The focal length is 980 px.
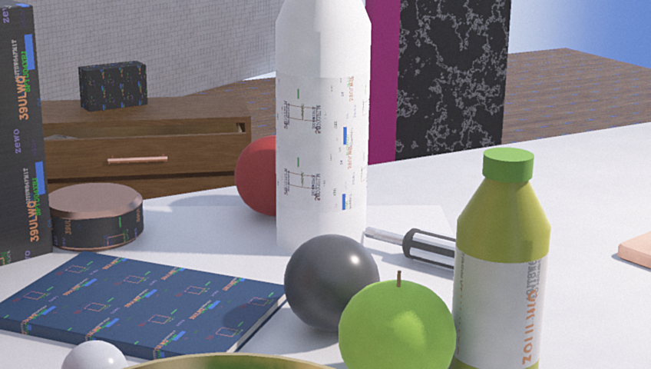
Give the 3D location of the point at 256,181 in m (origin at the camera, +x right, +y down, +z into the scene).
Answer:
(-0.061, -0.003, 0.859)

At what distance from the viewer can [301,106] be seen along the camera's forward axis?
76.7 centimetres

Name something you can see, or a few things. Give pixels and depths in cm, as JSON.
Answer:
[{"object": "ball", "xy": [327, 278], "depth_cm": 64.3}, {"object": "bottle", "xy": [500, 267], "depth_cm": 57.7}, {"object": "screwdriver", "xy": [421, 245], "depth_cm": 78.1}, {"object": "can", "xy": [95, 217], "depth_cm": 79.8}]

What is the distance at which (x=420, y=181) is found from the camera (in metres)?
1.00

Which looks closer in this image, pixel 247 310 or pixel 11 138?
pixel 247 310

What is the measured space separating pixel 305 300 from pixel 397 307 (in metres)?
0.09

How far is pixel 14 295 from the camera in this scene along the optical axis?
70.7cm

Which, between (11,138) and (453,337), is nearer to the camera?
(453,337)

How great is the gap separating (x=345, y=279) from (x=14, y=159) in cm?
29.5

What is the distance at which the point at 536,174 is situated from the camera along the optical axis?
3.373 feet

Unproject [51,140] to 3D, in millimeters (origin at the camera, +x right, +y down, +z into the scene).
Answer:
(-656, -105, 2340)

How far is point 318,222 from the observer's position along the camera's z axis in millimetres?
794

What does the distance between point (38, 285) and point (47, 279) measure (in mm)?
12

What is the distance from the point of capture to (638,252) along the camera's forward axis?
0.80 m

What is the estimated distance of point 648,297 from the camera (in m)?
0.74

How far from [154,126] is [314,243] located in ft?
6.62

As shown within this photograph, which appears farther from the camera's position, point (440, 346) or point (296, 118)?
point (296, 118)

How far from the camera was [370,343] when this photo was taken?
0.57 meters
